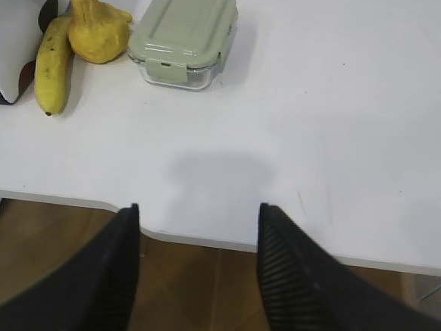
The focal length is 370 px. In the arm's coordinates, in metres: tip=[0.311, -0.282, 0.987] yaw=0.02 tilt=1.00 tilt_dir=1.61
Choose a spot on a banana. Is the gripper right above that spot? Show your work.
Banana: at (53, 71)
Where the gripper would land: (198, 327)
Gap right in the picture ≈ -0.160 m
Gap up in the picture ≈ 0.262 m
Picture right, in the arm's axes = (cos(yaw), sin(yaw)) = (cos(0.02), sin(0.02)) = (1.000, 0.020)
Picture up, in the arm's axes = (-sin(yaw), cos(yaw)) = (-0.020, 1.000)
Move = gap right × picture right + gap up × picture up = -0.160 × (1.000, 0.020) + 0.262 × (-0.020, 1.000) = (-0.165, 0.259) m
New position = tip + move = (0.311, -0.282) + (-0.165, 0.259) = (0.146, -0.023) m
Distance to move = √((-0.165)² + 0.259²) = 0.307 m
Lined up (within 0.02 m)? 0.307 ≥ 0.02, so no
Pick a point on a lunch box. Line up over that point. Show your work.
Lunch box: at (184, 34)
Where the gripper would land: (198, 327)
Gap right in the picture ≈ -0.012 m
Gap up in the picture ≈ 0.286 m
Picture right, in the arm's axes = (cos(yaw), sin(yaw)) = (cos(0.02), sin(0.02)) = (1.000, 0.020)
Picture up, in the arm's axes = (-sin(yaw), cos(yaw)) = (-0.020, 1.000)
Move = gap right × picture right + gap up × picture up = -0.012 × (1.000, 0.020) + 0.286 × (-0.020, 1.000) = (-0.018, 0.286) m
New position = tip + move = (0.311, -0.282) + (-0.018, 0.286) = (0.293, 0.004) m
Distance to move = √((-0.018)² + 0.286²) = 0.287 m
Lined up to begin with (within 0.02 m)? 0.287 ≥ 0.02, so no
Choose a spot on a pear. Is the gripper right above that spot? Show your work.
Pear: at (98, 36)
Where the gripper would land: (198, 327)
Gap right in the picture ≈ -0.114 m
Gap up in the picture ≈ 0.309 m
Picture right, in the arm's axes = (cos(yaw), sin(yaw)) = (cos(0.02), sin(0.02)) = (1.000, 0.020)
Picture up, in the arm's axes = (-sin(yaw), cos(yaw)) = (-0.020, 1.000)
Move = gap right × picture right + gap up × picture up = -0.114 × (1.000, 0.020) + 0.309 × (-0.020, 1.000) = (-0.120, 0.307) m
New position = tip + move = (0.311, -0.282) + (-0.120, 0.307) = (0.191, 0.025) m
Distance to move = √((-0.120)² + 0.307²) = 0.330 m
Lined up (within 0.02 m)? 0.330 ≥ 0.02, so no
